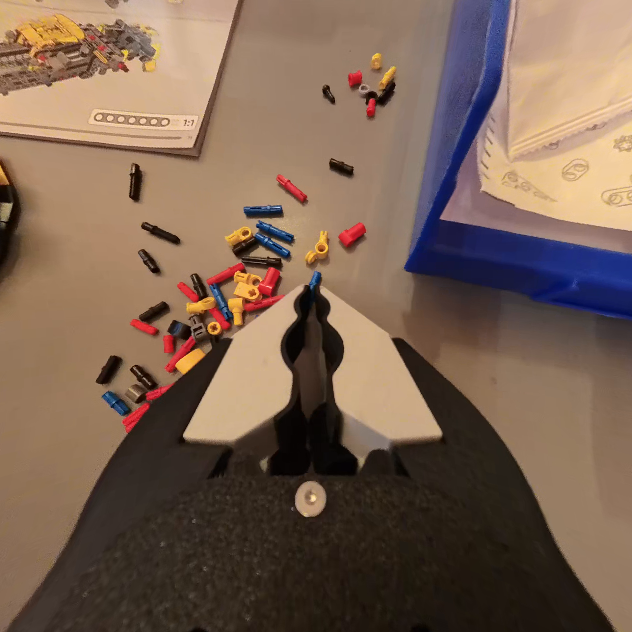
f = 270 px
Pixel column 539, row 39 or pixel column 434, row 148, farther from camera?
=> pixel column 434, row 148
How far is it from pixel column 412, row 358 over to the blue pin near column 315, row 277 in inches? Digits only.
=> 3.3
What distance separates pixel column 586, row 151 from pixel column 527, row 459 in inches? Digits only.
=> 5.7
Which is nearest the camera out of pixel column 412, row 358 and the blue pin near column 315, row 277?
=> pixel column 412, row 358
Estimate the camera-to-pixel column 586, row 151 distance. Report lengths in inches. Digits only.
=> 4.5
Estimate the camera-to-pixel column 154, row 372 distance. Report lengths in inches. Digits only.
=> 5.9
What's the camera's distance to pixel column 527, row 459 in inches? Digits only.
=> 5.3
